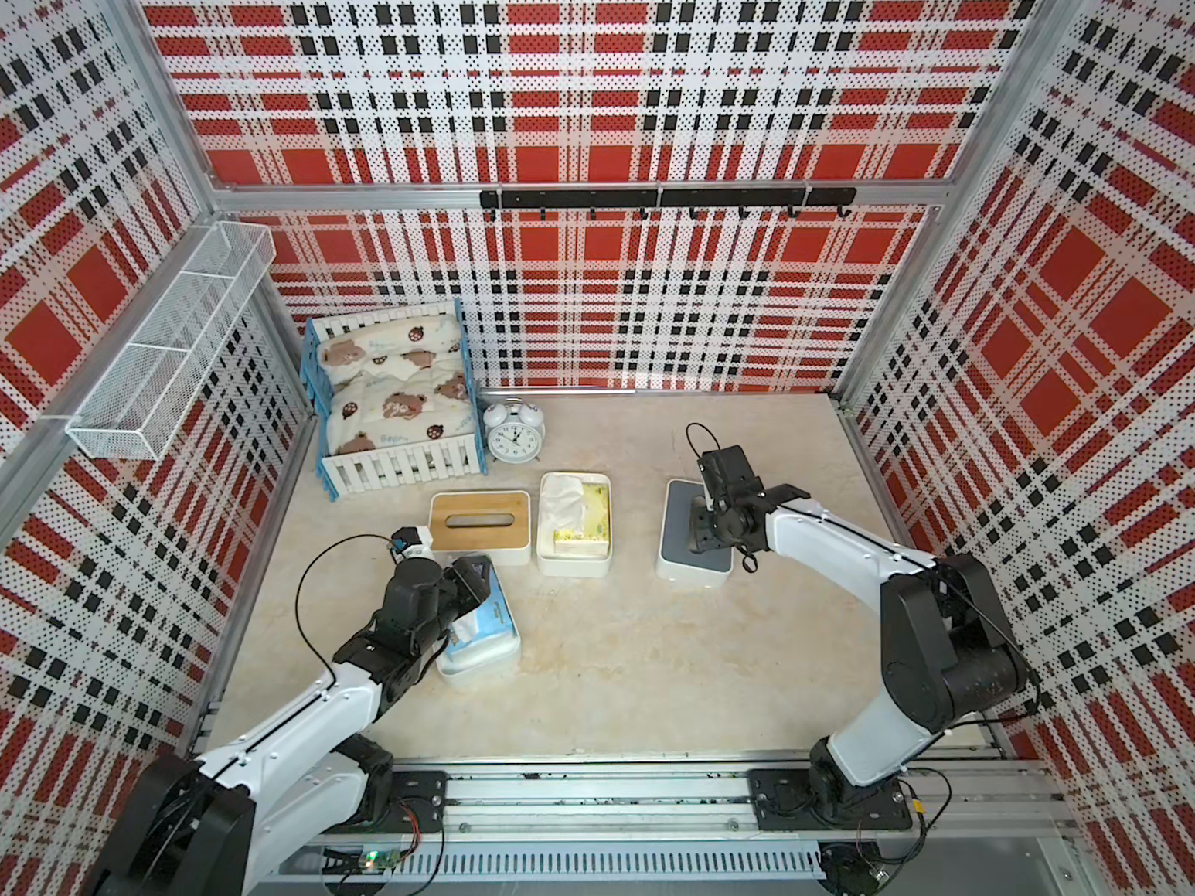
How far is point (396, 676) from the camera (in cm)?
62.4
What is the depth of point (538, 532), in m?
0.954
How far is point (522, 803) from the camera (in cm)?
76.0
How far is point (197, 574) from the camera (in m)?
0.898
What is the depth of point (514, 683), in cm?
85.4
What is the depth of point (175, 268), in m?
0.808
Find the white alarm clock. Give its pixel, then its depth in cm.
(516, 429), 106.1 cm
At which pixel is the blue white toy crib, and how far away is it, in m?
(394, 400), 1.091 m
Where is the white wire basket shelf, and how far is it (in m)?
(141, 400), 0.709 m
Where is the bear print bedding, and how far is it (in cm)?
(391, 384), 113.3 cm
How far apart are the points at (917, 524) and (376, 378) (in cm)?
107.3
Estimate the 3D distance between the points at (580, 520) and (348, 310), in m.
0.638
